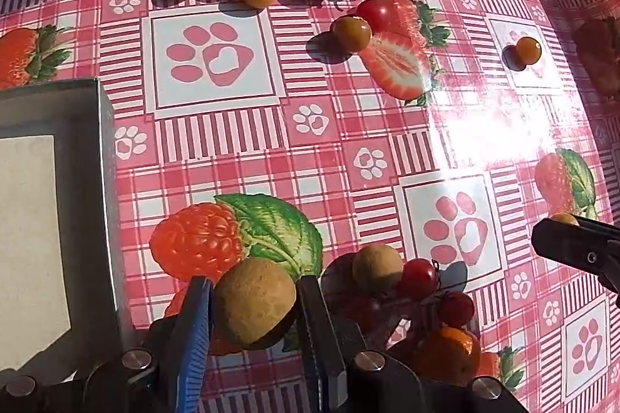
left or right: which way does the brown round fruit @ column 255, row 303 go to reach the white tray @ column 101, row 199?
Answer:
Left
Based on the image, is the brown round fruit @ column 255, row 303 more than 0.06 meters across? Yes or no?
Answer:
No
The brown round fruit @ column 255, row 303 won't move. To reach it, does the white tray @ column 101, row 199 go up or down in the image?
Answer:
Down
